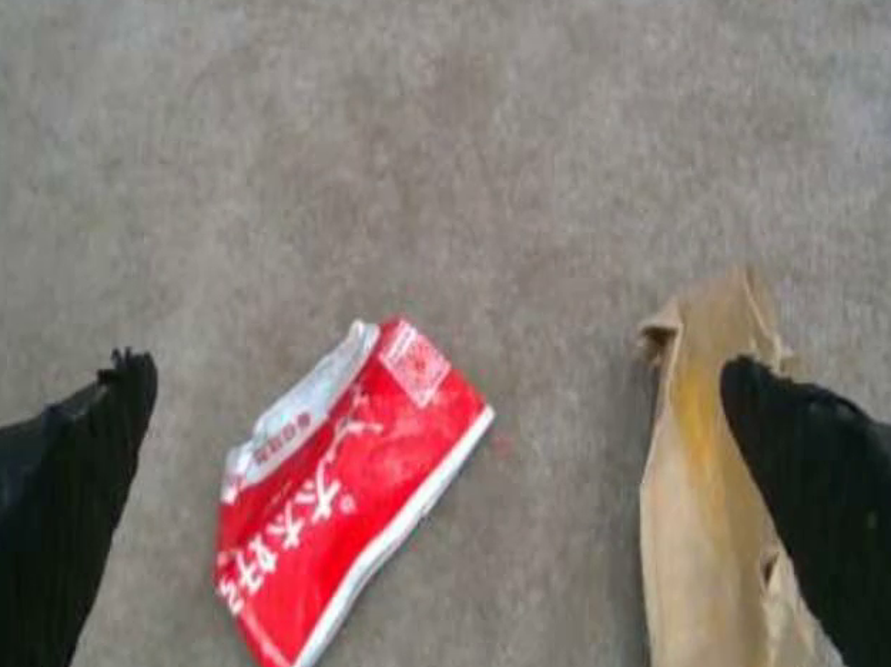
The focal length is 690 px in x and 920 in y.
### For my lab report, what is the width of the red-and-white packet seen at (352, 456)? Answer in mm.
84 mm.

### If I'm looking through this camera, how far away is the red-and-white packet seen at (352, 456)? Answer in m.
0.366 m.

